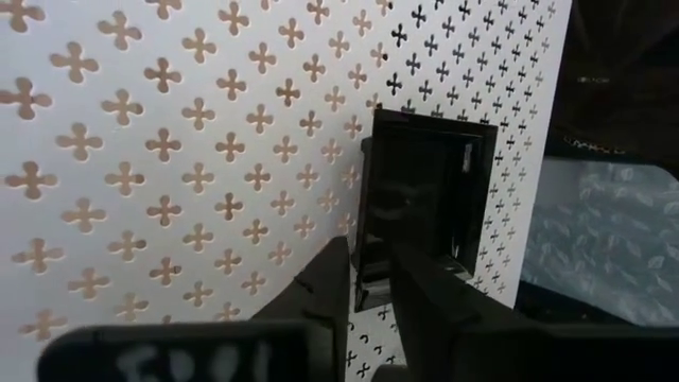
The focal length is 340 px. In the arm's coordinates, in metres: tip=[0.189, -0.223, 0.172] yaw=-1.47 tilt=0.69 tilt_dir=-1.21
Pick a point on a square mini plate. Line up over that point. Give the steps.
Square mini plate: at (424, 196)
Where the gripper would land: (360, 248)
Error right in the image ≈ 0.031 m
Error up in the image ≈ 0.014 m
Image right, in the arm's axes = (cos(yaw), sin(yaw)) = (cos(-1.47), sin(-1.47)) = (0.101, -0.995)
Image up, in the arm's axes = (-sin(yaw), cos(yaw)) = (0.995, 0.101)
Move = error right × image right + error up × image up = 0.031 × (0.101, -0.995) + 0.014 × (0.995, 0.101) = (0.017, -0.029) m
Goal = tip + move = (0.189, -0.223) + (0.017, -0.029) = (0.206, -0.252) m
Distance to move = √(0.017² + (-0.029)²) = 0.034 m
Already lined up (within 0.02 m)? 0.034 ≥ 0.02, so no
